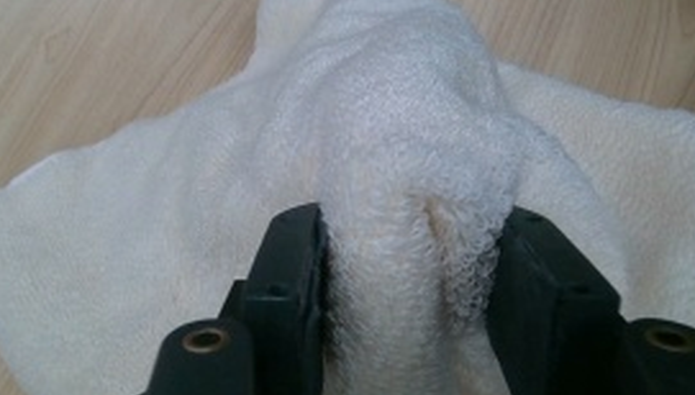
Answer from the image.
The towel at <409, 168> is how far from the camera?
~94 millimetres
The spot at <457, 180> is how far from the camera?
~95 millimetres
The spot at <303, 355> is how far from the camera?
~77 millimetres
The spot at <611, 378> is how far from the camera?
~72 millimetres
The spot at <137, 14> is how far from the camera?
~284 millimetres
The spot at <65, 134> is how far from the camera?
~265 millimetres
